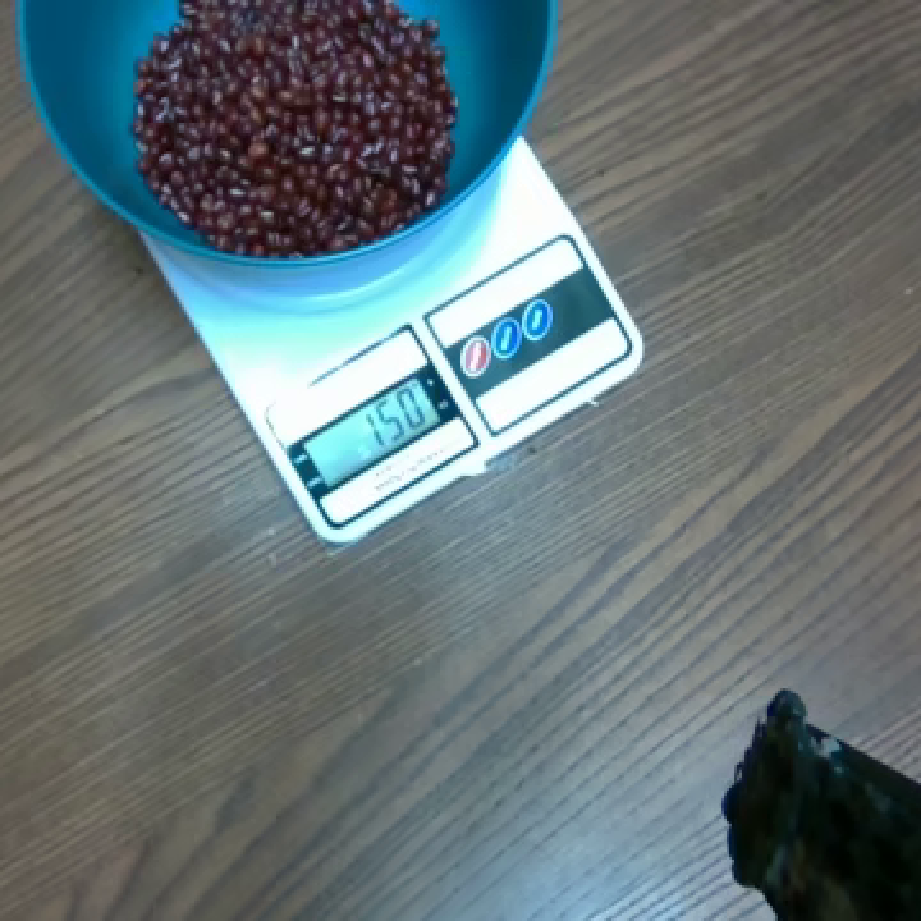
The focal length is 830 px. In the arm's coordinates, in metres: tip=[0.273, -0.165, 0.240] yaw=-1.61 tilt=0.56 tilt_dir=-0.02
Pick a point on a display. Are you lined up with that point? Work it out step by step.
Display: at (395, 418)
Going straight down, the gripper lands at: (361, 608)
Gap right in the picture ≈ 0.012 m
Gap up in the picture ≈ 0.076 m
Picture right, in the arm's axes = (cos(yaw), sin(yaw)) = (cos(-1.61), sin(-1.61)) = (-0.039, -0.999)
Picture up, in the arm's axes = (-sin(yaw), cos(yaw)) = (0.999, -0.039)
Move = gap right · picture right + gap up · picture up = 0.012 · (-0.039, -0.999) + 0.076 · (0.999, -0.039) = (0.075, -0.015) m
Goal = tip + move = (0.273, -0.165) + (0.075, -0.015) = (0.348, -0.180) m
Distance to move = √(0.075² + (-0.015)²) = 0.076 m
Lined up (within 0.02 m)? 0.076 ≥ 0.02, so no
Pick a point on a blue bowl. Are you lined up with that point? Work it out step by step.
Blue bowl: at (83, 37)
Going straight down, the gripper lands at: (361, 608)
Gap right in the picture ≈ -0.099 m
Gap up in the picture ≈ 0.198 m
Picture right, in the arm's axes = (cos(yaw), sin(yaw)) = (cos(-1.61), sin(-1.61)) = (-0.039, -0.999)
Picture up, in the arm's axes = (-sin(yaw), cos(yaw)) = (0.999, -0.039)
Move = gap right · picture right + gap up · picture up = -0.099 · (-0.039, -0.999) + 0.198 · (0.999, -0.039) = (0.202, 0.091) m
Goal = tip + move = (0.273, -0.165) + (0.202, 0.091) = (0.475, -0.074) m
Distance to move = √(0.202² + 0.091²) = 0.222 m
Lined up (within 0.02 m)? 0.222 ≥ 0.02, so no
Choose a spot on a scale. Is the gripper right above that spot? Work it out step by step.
Scale: at (413, 354)
Going straight down, the gripper lands at: (361, 608)
Gap right in the picture ≈ 0.019 m
Gap up in the picture ≈ 0.101 m
Picture right, in the arm's axes = (cos(yaw), sin(yaw)) = (cos(-1.61), sin(-1.61)) = (-0.039, -0.999)
Picture up, in the arm's axes = (-sin(yaw), cos(yaw)) = (0.999, -0.039)
Move = gap right · picture right + gap up · picture up = 0.019 · (-0.039, -0.999) + 0.101 · (0.999, -0.039) = (0.100, -0.023) m
Goal = tip + move = (0.273, -0.165) + (0.100, -0.023) = (0.373, -0.188) m
Distance to move = √(0.100² + (-0.023)²) = 0.103 m
Lined up (within 0.02 m)? 0.103 ≥ 0.02, so no
